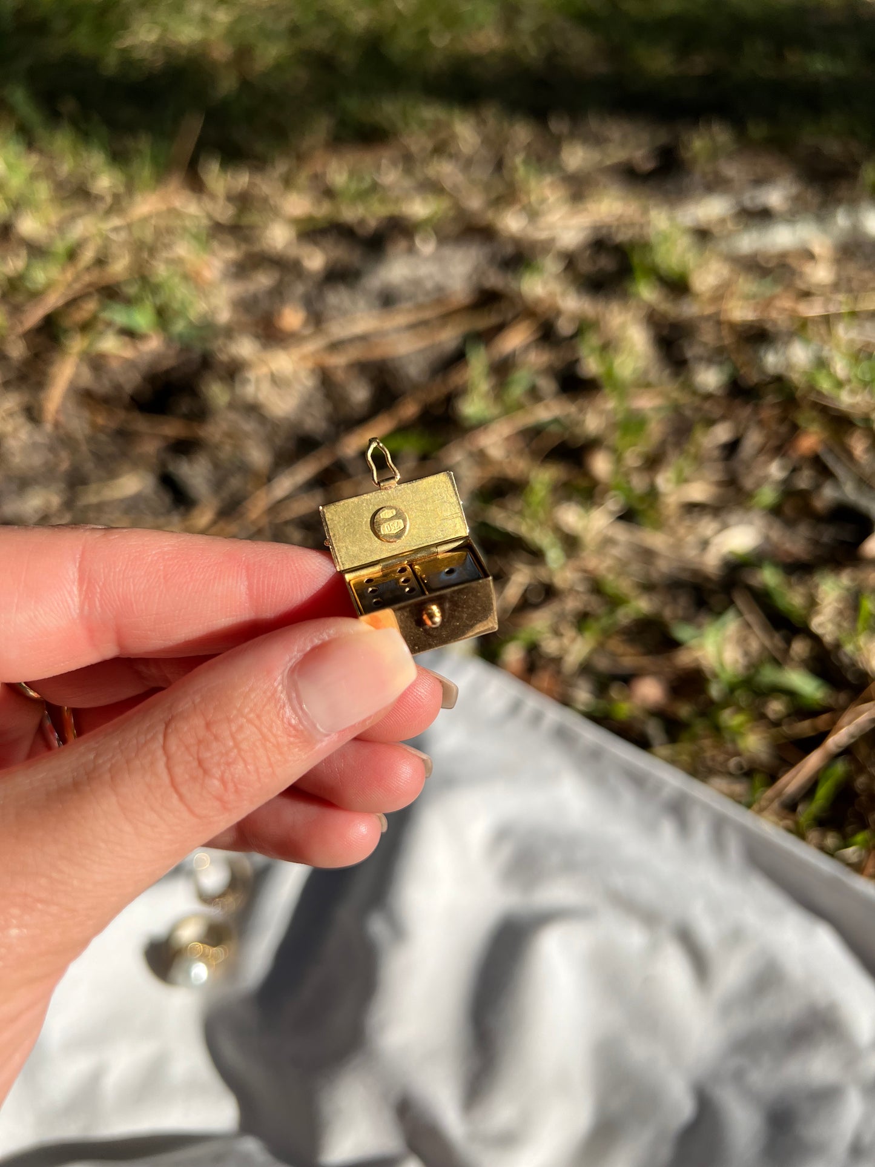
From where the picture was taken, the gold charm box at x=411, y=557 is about 0.12 metres away.
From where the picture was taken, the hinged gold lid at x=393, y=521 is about 0.12 metres away.
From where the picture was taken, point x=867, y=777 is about 0.15 metres away.
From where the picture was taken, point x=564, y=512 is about 0.18 metres away.
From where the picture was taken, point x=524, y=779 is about 0.15 metres away.
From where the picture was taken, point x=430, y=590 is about 0.12 metres away.
